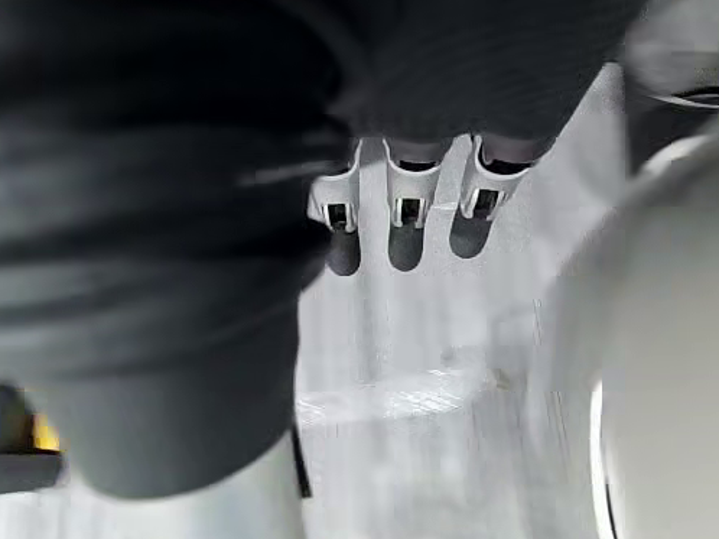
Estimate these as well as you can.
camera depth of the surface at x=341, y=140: 7 centimetres
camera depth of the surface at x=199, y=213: 5 centimetres
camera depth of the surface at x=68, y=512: 98 centimetres
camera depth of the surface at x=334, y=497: 66 centimetres
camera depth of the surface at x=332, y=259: 16 centimetres
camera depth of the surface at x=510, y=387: 56 centimetres
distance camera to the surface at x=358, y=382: 69 centimetres
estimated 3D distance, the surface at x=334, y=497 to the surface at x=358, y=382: 18 centimetres
